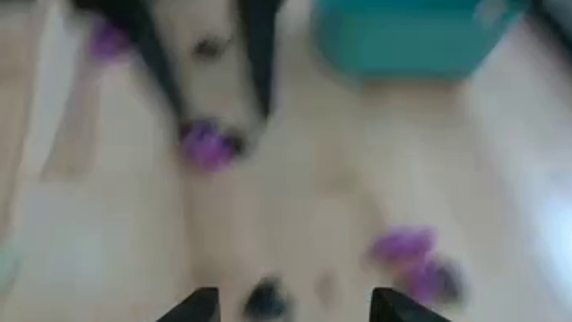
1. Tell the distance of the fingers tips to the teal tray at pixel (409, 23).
It's 13.2 in.
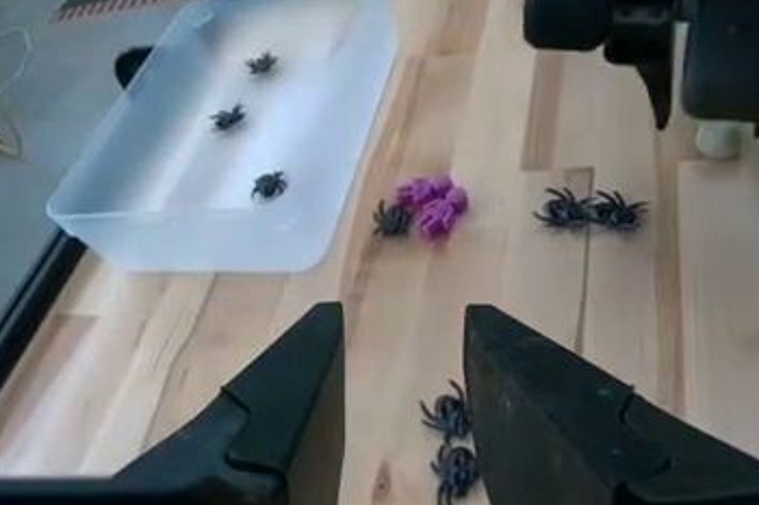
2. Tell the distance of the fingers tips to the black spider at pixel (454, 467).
It's 8.9 in.
